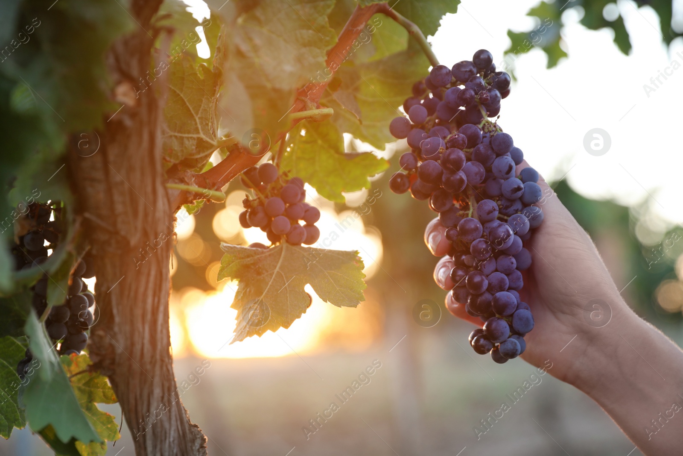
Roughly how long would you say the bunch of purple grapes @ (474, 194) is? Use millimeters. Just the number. 211
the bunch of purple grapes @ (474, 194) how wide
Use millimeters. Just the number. 100
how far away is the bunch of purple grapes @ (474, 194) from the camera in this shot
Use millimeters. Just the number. 419
